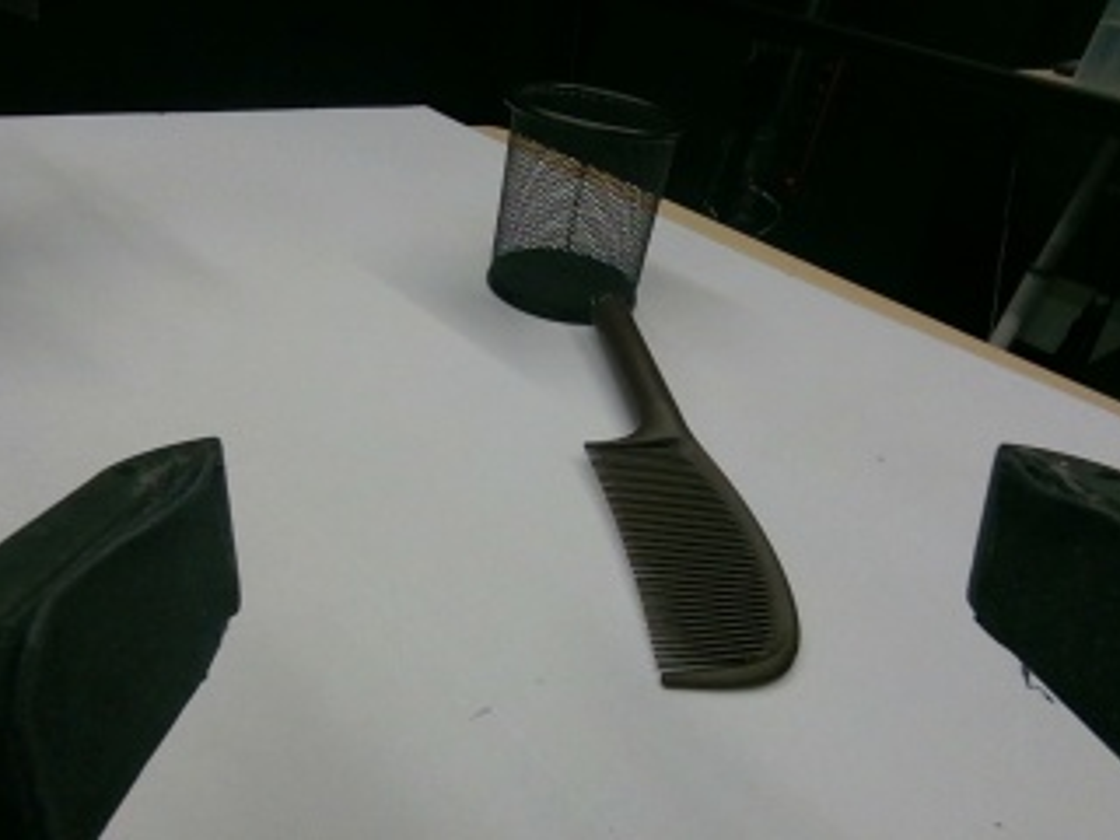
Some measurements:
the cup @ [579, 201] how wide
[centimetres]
7.6
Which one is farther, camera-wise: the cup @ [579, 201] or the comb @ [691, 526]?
cup
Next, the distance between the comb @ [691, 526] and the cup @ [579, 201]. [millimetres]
172
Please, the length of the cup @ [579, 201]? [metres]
0.120
